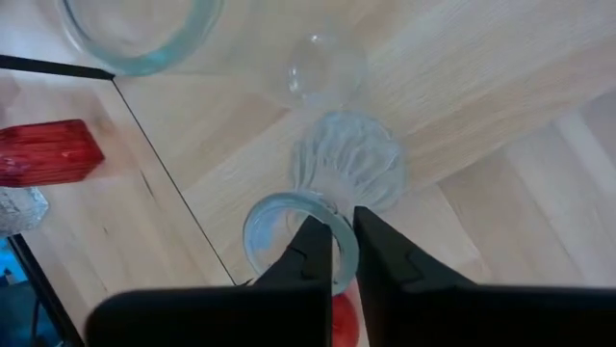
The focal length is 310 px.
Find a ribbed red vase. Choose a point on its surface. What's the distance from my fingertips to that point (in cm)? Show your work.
Where the fingertips would meet: pixel (337, 226), depth ≈ 10.9 cm
Ribbed red vase: pixel (50, 150), depth ≈ 29.7 cm
Forward = object depth - fingertip depth = 29.7 - 10.9 = 18.8 cm
Right of the fingertips ≈ -25.7 cm
Down from the fingertips ≈ -4.0 cm
Distance = sqrt(forward^2 + right^2 + down^2) = sqrt(18.8^2 + (-25.7)^2 + (-4.0)^2) = 32.1 cm
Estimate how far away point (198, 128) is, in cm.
23.5
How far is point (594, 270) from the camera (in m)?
0.202
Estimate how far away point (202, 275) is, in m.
0.312
